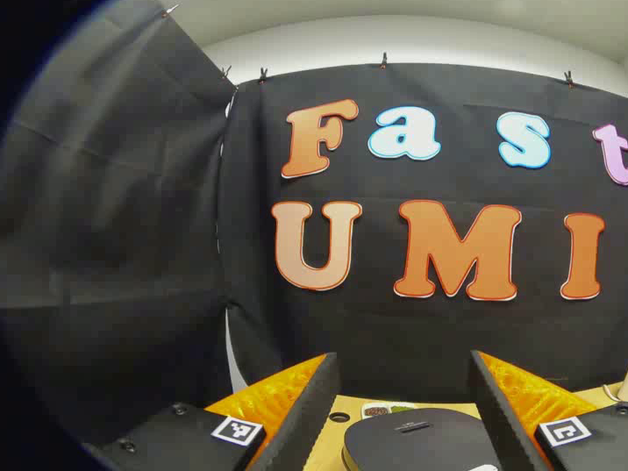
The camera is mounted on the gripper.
How far off is pixel <548, 316> from whoever took this picture?
Answer: 22.2 in
What's the distance to pixel <467, 161> from the camera position?
Answer: 28.4 in
how far is pixel <395, 258> from pixel <548, 316> in real life
Answer: 20.1 in
For the log: distance between pixel <467, 161> and pixel <395, 211>?
Answer: 11.2 in
Which has more distance from the camera: pixel <395, 211> or pixel <315, 153>?
Answer: pixel <315, 153>
Tell me how far into the scene pixel <395, 258> sits, measured from the camera.
Answer: 30.2 in
